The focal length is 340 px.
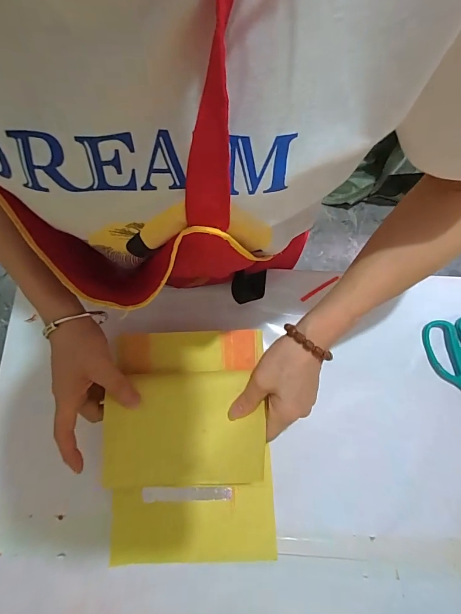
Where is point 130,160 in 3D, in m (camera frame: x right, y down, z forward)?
(-0.050, -0.074, 0.170)

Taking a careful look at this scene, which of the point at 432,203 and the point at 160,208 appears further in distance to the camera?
the point at 432,203

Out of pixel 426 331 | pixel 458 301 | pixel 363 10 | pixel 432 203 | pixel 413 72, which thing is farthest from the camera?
pixel 458 301

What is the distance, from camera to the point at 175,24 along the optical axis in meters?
0.129

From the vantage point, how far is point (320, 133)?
167 mm

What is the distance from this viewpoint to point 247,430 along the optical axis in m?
0.329

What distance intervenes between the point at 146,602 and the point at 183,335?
28.8 cm

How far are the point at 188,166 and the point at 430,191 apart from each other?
0.240 m

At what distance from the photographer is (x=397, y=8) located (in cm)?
13.4

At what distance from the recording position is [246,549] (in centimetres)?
31.9

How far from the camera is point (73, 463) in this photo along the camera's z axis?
0.297 m

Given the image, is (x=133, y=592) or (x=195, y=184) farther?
(x=133, y=592)

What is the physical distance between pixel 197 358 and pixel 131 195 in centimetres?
22.3

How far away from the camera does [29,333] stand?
42.2 cm

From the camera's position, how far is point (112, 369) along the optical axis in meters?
0.316

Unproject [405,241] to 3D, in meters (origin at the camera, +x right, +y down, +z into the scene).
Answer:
(0.152, -0.057, 0.292)

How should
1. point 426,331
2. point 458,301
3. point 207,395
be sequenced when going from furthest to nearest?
point 458,301, point 426,331, point 207,395

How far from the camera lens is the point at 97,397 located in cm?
33.0

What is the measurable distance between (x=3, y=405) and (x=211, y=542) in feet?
0.924

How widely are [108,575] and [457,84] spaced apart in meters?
0.516

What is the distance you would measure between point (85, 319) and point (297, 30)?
0.273 metres

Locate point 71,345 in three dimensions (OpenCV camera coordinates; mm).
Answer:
(-146, 36, 310)

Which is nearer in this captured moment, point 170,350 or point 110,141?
point 110,141
